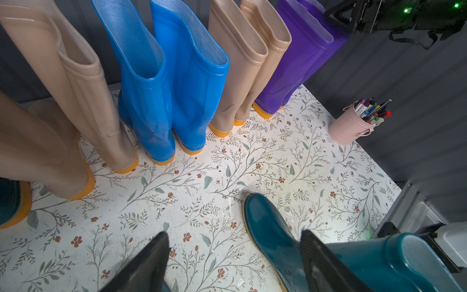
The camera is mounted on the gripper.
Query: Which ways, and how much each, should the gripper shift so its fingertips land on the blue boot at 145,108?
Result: Left by 120 millimeters / up by 29 millimeters / forward by 158 millimeters.
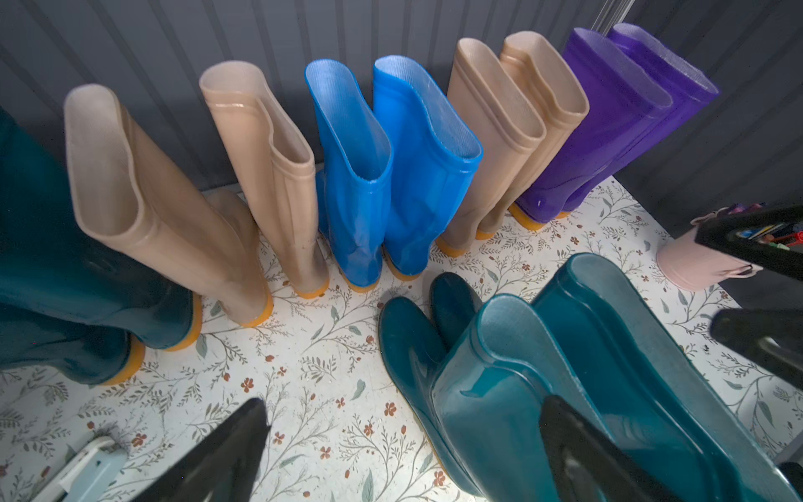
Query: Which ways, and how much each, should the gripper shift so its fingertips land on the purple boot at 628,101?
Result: Right by 270 millimeters / up by 85 millimeters / forward by 309 millimeters.
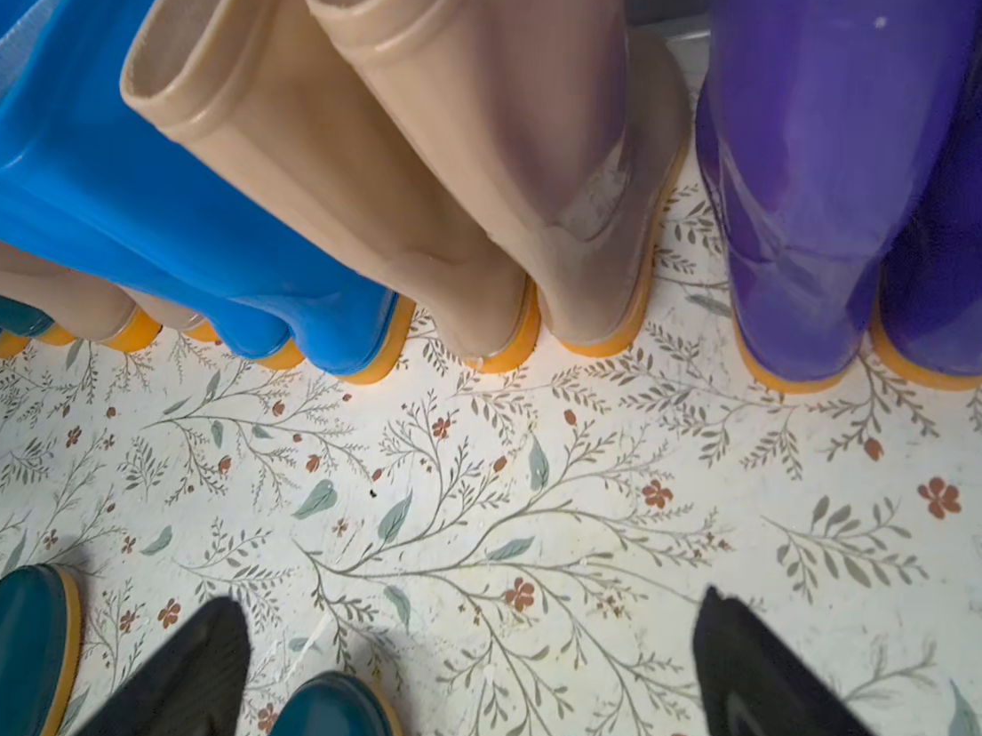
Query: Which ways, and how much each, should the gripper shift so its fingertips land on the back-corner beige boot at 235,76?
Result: Left by 75 millimeters / up by 61 millimeters / forward by 125 millimeters.
